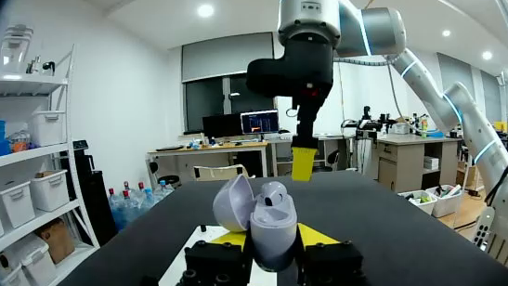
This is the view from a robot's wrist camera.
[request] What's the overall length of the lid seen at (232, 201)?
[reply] around 33mm
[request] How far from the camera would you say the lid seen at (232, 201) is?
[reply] around 98mm
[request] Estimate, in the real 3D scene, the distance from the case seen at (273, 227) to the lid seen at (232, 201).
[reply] around 25mm
